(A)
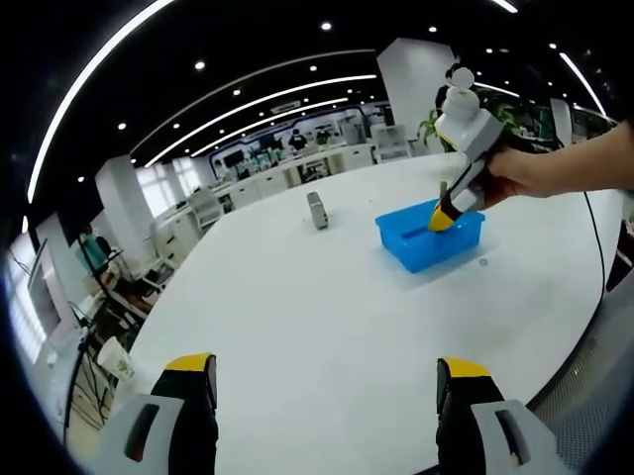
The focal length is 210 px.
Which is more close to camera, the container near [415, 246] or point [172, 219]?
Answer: container near [415, 246]
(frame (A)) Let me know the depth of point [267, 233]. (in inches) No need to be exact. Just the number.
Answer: 23
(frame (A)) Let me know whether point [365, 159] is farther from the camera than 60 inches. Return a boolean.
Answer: True
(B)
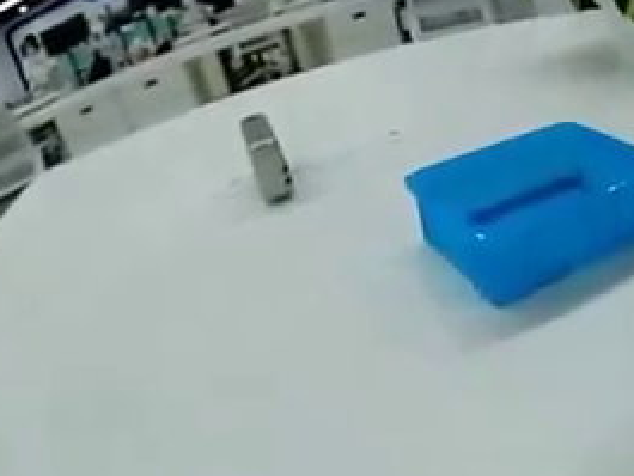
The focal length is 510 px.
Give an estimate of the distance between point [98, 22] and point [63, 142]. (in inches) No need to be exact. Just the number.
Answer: 112
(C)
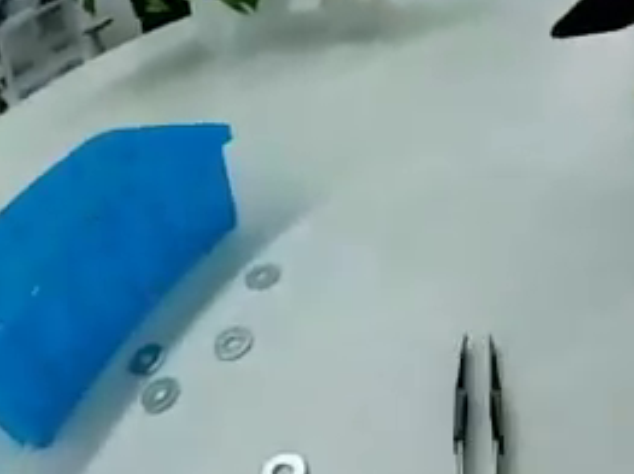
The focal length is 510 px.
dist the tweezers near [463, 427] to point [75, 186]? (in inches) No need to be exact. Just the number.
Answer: 11
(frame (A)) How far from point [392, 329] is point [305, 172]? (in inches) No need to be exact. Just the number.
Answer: 198
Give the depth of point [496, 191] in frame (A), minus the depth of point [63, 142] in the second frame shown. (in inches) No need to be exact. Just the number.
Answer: -94
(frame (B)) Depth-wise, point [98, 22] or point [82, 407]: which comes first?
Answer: point [82, 407]
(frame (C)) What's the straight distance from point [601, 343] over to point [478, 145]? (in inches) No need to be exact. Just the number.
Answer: 7
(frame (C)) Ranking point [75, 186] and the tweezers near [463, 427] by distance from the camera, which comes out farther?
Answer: point [75, 186]
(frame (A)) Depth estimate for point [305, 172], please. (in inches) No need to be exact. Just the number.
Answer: 186
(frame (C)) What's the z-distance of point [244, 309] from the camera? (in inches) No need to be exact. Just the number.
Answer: 9
